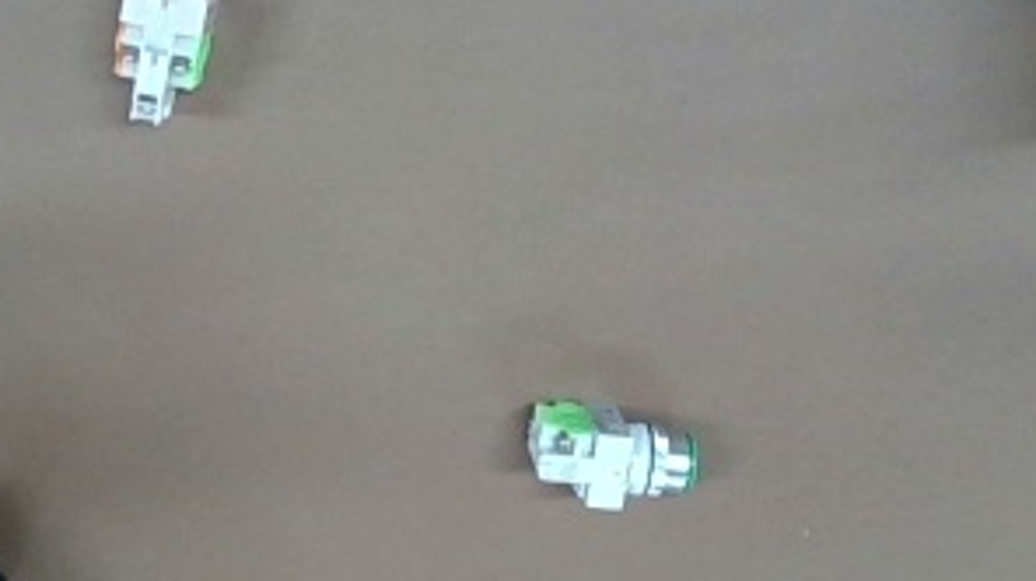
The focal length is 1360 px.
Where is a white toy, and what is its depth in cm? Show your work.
Position in the image: (166, 29)
Endpoints: (123, 6), (214, 15)
Apparent span = sqrt((214 - 123)**2 + (15 - 6)**2) = 91 px
True span ~ 3.2 cm
Distance from the camera = focal length * true span / apparent span = 1360 * 3.2 / 91 = 47.8 cm
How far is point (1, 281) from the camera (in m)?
0.531
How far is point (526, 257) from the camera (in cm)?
53.3
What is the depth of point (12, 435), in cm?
54.2
